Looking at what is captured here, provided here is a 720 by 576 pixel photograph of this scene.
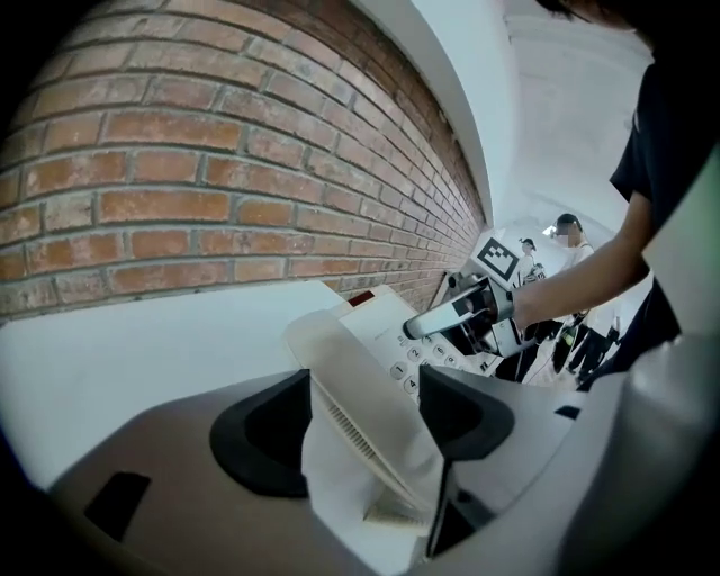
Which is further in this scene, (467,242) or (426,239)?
(467,242)

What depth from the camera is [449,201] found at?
84.5 centimetres

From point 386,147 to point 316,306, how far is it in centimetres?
46.6

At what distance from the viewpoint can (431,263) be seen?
1.04 meters

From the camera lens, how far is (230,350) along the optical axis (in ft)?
0.69

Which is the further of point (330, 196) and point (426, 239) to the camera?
point (426, 239)

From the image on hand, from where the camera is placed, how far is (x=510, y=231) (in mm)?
2103

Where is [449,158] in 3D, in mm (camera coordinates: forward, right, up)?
(643, 412, 609)

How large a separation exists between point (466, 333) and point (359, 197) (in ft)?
1.32

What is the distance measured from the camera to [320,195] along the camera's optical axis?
0.35m

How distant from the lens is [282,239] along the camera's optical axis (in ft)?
1.09

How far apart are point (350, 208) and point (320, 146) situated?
16.8cm

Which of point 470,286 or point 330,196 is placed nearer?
point 470,286

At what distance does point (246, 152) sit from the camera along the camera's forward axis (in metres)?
0.21

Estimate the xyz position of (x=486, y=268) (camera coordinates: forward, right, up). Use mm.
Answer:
(182, 153, 22)

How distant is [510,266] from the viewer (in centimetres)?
18.0

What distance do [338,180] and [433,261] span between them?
0.88 m
